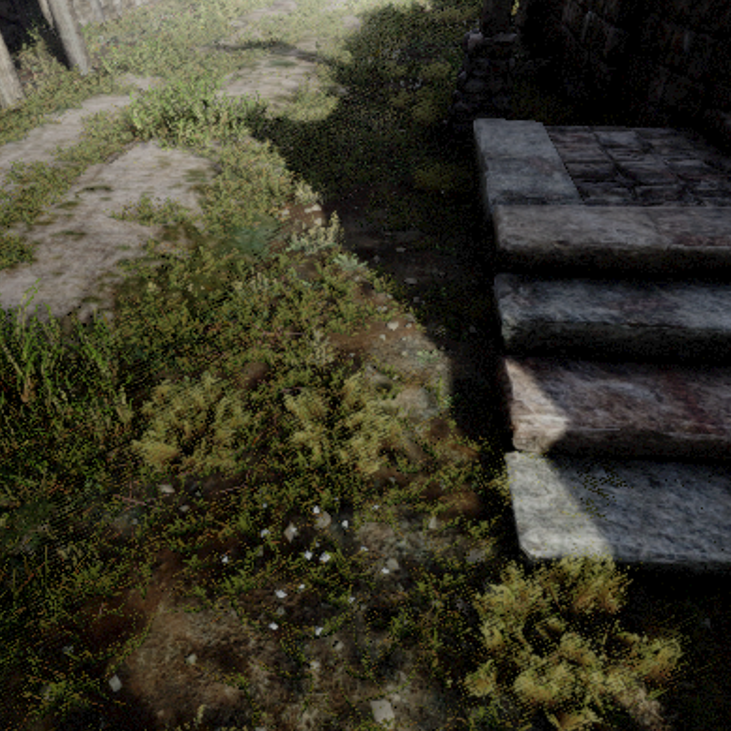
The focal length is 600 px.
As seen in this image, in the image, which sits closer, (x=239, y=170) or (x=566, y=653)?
(x=566, y=653)

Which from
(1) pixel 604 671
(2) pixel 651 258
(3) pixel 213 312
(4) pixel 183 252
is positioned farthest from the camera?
(4) pixel 183 252

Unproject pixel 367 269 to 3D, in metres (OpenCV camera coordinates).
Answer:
(0.00, -0.86, 5.74)

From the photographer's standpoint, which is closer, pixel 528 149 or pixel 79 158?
pixel 528 149

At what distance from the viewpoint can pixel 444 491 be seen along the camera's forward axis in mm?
3660

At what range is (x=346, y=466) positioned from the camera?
12.0 ft

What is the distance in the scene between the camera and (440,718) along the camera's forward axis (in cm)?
263

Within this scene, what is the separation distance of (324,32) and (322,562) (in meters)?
13.3

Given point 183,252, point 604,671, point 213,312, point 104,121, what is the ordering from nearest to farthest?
point 604,671
point 213,312
point 183,252
point 104,121

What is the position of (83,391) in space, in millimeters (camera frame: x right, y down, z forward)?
(-1942, 191, 3988)

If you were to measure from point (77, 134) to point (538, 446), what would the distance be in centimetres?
744

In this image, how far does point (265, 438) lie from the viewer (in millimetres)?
3862

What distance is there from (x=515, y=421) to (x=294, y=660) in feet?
5.98

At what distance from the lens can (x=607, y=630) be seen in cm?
279

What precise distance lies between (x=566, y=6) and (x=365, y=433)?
1126 cm

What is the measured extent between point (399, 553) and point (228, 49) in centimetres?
1206

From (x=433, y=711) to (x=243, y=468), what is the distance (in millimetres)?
1781

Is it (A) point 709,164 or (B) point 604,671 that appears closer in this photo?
(B) point 604,671

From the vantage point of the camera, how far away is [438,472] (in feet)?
12.2

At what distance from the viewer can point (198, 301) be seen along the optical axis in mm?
4997

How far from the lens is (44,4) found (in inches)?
543

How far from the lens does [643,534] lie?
3.25m

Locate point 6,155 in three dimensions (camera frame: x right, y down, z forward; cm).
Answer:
(-440, -254, 730)
